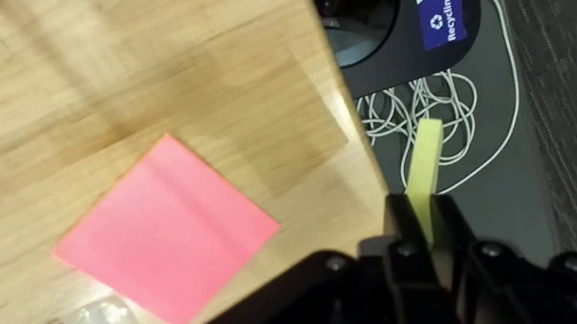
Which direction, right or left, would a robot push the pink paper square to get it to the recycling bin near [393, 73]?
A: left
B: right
B
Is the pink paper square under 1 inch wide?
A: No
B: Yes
A
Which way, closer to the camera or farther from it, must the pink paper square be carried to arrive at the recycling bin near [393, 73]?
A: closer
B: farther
B
